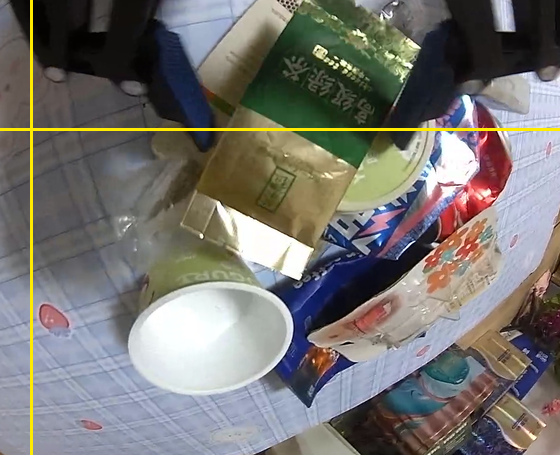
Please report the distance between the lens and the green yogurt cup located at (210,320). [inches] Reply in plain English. Estimated at 7 inches.
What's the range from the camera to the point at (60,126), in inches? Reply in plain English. Roughly 4 inches.
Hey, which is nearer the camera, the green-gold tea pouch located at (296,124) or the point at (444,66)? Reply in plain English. The point at (444,66), by the look of it.
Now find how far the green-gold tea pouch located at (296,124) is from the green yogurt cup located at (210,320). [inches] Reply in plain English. It comes to 5 inches.
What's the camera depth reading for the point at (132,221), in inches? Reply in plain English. Depth: 6 inches.
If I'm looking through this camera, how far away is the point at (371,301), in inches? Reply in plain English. About 7 inches.
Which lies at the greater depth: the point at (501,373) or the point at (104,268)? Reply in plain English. Probably the point at (501,373).
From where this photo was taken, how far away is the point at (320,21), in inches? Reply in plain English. Looks like 4 inches.
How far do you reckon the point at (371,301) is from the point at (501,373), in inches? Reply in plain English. Roughly 26 inches in a straight line.
